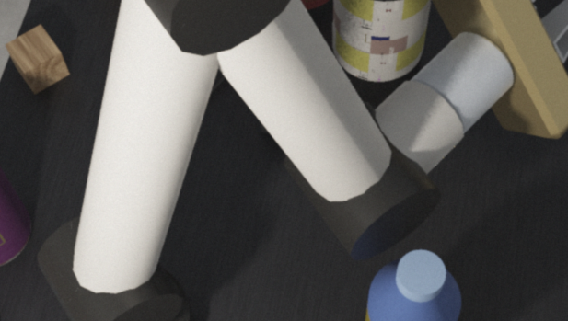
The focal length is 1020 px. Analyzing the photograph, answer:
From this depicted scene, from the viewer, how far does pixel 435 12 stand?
3.038ft

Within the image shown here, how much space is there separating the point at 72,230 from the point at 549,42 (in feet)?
1.13

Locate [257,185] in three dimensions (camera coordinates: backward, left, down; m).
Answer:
(-0.852, 0.022, 0.021)

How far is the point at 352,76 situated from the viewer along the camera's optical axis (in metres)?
0.85

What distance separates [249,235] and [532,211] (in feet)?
0.75

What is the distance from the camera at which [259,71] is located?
0.52 metres

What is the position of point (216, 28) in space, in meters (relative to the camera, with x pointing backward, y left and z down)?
(-0.464, 0.030, -0.060)

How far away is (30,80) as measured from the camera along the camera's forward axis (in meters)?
0.88

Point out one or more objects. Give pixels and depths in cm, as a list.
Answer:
- block (37,59): 87.4 cm

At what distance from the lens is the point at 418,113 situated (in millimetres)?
662

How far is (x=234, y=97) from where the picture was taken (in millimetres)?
892

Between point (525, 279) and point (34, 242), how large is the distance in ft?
1.30

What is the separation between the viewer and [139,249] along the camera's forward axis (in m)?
0.63

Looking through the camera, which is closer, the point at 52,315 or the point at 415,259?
the point at 415,259

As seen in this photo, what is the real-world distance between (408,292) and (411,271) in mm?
13

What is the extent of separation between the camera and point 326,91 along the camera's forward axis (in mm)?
552
